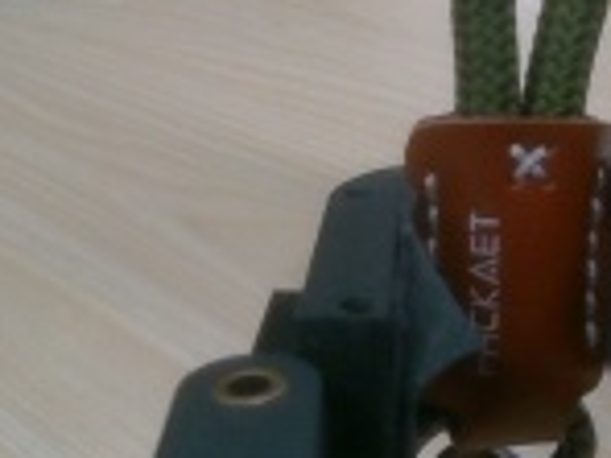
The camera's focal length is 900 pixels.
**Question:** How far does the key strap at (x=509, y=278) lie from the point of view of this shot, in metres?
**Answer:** ~0.082 m

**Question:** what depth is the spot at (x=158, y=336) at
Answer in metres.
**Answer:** ~0.299 m

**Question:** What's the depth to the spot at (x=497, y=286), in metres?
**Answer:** ~0.083 m

